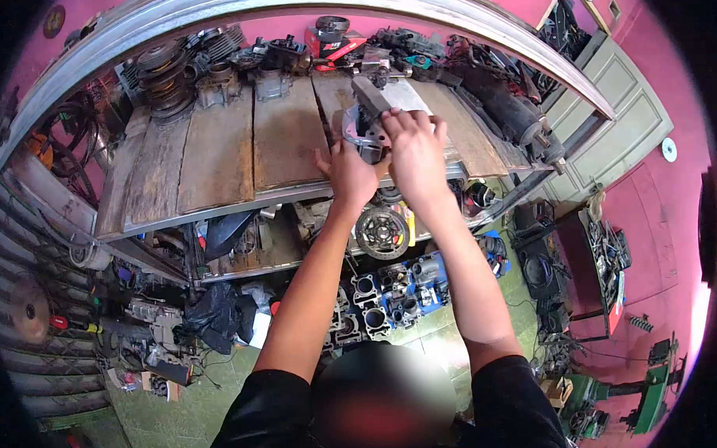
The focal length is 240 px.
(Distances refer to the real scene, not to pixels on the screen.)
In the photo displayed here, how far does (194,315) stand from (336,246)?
1035mm

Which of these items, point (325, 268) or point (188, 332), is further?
point (188, 332)

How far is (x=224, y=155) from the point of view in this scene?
45.9cm

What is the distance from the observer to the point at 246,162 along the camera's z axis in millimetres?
462

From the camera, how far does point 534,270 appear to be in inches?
63.69

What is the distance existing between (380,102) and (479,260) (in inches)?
11.97

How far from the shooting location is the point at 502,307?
29.2cm

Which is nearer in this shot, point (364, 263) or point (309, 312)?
point (309, 312)

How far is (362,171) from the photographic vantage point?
0.419 metres

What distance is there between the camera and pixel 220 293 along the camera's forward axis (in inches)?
40.59

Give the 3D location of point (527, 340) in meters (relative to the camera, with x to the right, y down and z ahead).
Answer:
(1.436, 0.972, 1.492)

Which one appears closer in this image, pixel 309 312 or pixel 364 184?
pixel 309 312

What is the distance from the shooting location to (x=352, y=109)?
0.438m

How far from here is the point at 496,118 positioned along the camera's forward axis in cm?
67.5

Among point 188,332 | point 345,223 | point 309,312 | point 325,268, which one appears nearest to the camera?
point 309,312

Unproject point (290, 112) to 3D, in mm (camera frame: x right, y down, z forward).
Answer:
(-172, -285, 554)

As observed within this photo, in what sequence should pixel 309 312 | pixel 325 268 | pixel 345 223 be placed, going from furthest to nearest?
pixel 345 223 → pixel 325 268 → pixel 309 312

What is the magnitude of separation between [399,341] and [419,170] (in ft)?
4.523

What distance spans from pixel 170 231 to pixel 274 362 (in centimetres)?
104.7

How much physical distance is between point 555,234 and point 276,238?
203.8 cm

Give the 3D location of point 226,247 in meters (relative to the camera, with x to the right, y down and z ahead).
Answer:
(-0.476, 0.085, 0.779)

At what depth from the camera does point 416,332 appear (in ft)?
4.682

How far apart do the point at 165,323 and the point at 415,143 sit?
4.357ft
